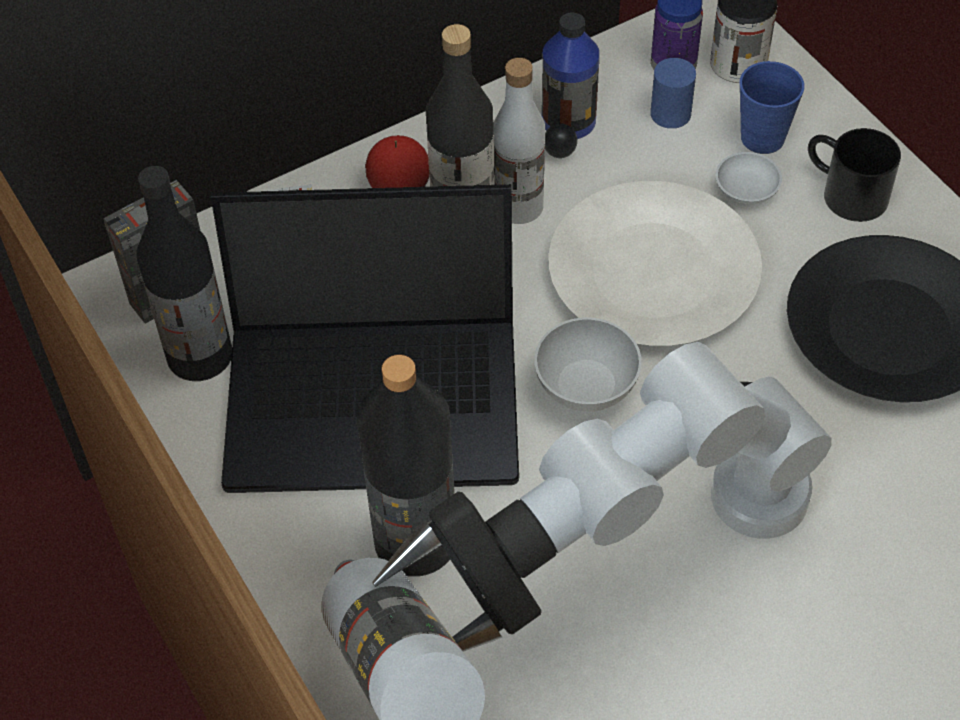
distant one of the point at (817, 454), the bottle at (570, 77) = The bottle at (570, 77).
the cup at (768, 104) camera depth = 2.09 metres.
the point at (664, 7) depth (from camera) = 2.08 metres.
the point at (853, 227) distance from lens = 2.01 metres.
